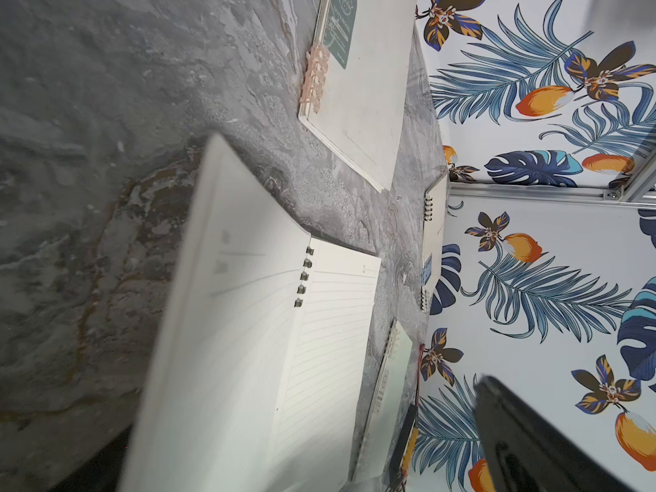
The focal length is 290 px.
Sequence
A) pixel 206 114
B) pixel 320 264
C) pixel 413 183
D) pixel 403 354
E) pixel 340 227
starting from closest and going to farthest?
pixel 206 114 → pixel 320 264 → pixel 340 227 → pixel 413 183 → pixel 403 354

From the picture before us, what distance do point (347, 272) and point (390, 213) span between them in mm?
136

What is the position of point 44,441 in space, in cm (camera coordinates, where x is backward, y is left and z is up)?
(-11.8, 10.7, -6.9)

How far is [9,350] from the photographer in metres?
0.106

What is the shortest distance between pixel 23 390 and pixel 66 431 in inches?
0.98

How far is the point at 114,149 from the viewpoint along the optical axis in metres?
0.120

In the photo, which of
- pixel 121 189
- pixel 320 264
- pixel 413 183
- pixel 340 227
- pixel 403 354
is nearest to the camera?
pixel 121 189

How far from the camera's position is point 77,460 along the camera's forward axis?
0.128m

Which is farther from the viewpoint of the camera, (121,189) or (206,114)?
(206,114)

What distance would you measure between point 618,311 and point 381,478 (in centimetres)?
61.5

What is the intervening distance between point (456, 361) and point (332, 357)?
23.16 inches

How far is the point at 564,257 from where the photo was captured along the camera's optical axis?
69.5 cm

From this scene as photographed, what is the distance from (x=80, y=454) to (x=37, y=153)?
114mm

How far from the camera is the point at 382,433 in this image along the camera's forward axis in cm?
50.2

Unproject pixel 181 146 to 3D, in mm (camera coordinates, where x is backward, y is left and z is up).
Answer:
(-143, 71, 46)

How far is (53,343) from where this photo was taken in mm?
115

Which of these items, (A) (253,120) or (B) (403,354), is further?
(B) (403,354)

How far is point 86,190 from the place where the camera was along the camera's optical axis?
0.115m

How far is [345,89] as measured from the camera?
248 mm

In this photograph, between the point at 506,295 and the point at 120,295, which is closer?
the point at 120,295

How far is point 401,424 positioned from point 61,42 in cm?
71.1

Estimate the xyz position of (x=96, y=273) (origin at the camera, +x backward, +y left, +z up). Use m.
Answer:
(-0.122, 0.093, -0.010)

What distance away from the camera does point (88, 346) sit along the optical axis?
0.409ft
